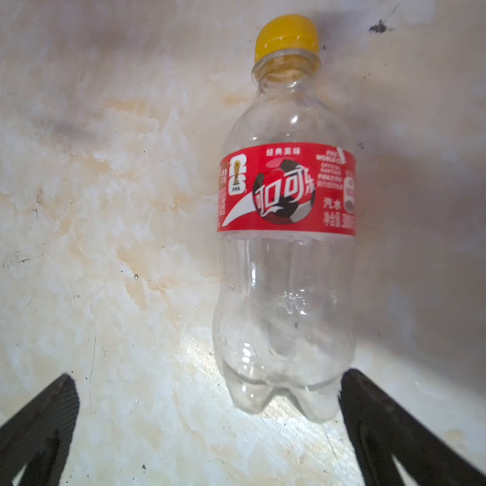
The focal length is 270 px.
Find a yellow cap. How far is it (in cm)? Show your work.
Position in the image: (290, 31)
Edges: (256, 40), (317, 33)
Span in pixels = √((317 - 256)² + (40 - 33)²) = 61 px
Real span ≈ 2.8 cm
Distance from the camera = focal length · real span / span in pixels = 270 · 2.8 / 61 = 12.4 cm
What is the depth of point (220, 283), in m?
0.175
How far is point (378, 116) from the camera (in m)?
0.142
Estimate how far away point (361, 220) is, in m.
0.142
